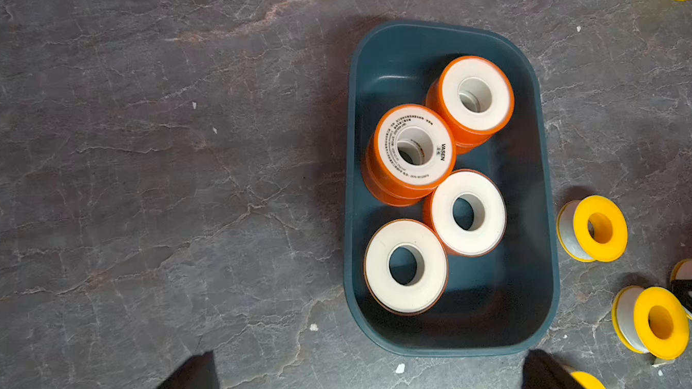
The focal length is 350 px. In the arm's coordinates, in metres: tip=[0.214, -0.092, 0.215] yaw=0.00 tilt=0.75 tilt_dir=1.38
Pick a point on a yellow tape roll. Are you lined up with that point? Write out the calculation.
Yellow tape roll: at (601, 245)
Going straight down, the gripper lands at: (326, 304)
Gap right in the picture ≈ 0.253 m
Gap up in the picture ≈ 0.046 m
Picture right, in the arm's axes = (cos(yaw), sin(yaw)) = (cos(0.00), sin(0.00)) = (1.000, 0.000)
Picture up, in the arm's axes = (-sin(yaw), cos(yaw)) = (0.000, 1.000)
Move = gap right × picture right + gap up × picture up = 0.253 × (1.000, 0.000) + 0.046 × (0.000, 1.000) = (0.253, 0.046) m
New position = tip + move = (0.214, -0.092) + (0.253, 0.046) = (0.467, -0.046) m
Distance to move = √(0.253² + 0.046²) = 0.257 m
Lined up (within 0.02 m)? 0.257 ≥ 0.02, so no
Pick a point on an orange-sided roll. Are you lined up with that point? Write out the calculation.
Orange-sided roll: at (471, 95)
Going straight down, the gripper lands at: (326, 304)
Gap right in the picture ≈ 0.126 m
Gap up in the picture ≈ 0.171 m
Picture right, in the arm's axes = (cos(yaw), sin(yaw)) = (cos(0.00), sin(0.00)) = (1.000, 0.000)
Picture up, in the arm's axes = (-sin(yaw), cos(yaw)) = (0.000, 1.000)
Move = gap right × picture right + gap up × picture up = 0.126 × (1.000, 0.000) + 0.171 × (0.000, 1.000) = (0.126, 0.171) m
New position = tip + move = (0.214, -0.092) + (0.126, 0.171) = (0.340, 0.079) m
Distance to move = √(0.126² + 0.171²) = 0.212 m
Lined up (within 0.02 m)? 0.212 ≥ 0.02, so no
